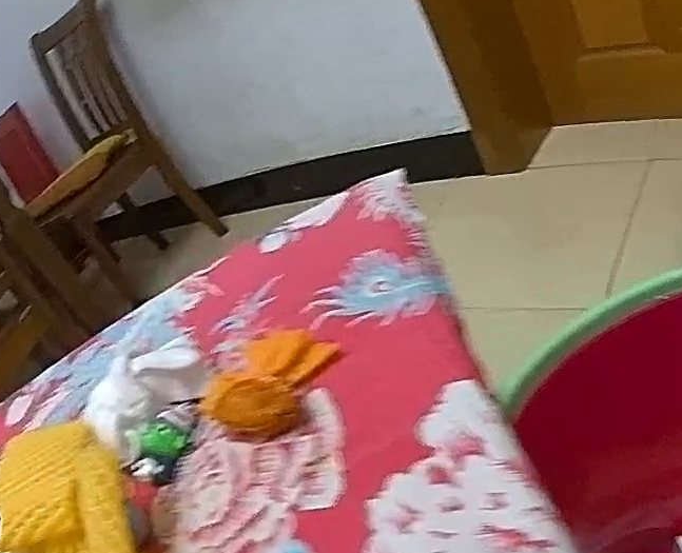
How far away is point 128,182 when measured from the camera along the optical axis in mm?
1829

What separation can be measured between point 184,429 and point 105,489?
0.243ft

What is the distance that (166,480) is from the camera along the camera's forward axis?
1.043 ft

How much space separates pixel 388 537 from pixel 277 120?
1.687m

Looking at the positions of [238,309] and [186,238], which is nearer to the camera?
[238,309]

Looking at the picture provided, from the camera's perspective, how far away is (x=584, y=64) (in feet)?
4.761

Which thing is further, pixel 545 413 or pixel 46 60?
pixel 46 60

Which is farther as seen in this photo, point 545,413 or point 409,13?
point 409,13

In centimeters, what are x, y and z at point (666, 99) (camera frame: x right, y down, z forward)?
(75.0, -46.1, 138.7)

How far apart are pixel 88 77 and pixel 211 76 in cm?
42.9

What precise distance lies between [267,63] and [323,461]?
157.1 cm

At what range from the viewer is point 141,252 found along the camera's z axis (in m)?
2.390

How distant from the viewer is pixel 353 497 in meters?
0.249

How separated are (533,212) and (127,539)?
1.249m

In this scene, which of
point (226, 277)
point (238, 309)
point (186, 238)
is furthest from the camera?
point (186, 238)

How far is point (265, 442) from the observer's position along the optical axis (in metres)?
0.303

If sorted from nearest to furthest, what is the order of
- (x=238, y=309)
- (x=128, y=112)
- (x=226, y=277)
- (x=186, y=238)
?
(x=238, y=309)
(x=226, y=277)
(x=128, y=112)
(x=186, y=238)

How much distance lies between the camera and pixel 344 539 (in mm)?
235

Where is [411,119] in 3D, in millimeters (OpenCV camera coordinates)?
(164, -398, 1602)

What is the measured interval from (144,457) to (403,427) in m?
0.149

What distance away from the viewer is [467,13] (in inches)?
52.81

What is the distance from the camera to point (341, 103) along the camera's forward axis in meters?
1.673

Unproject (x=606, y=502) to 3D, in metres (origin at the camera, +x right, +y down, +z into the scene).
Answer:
(0.159, 0.135, 0.349)
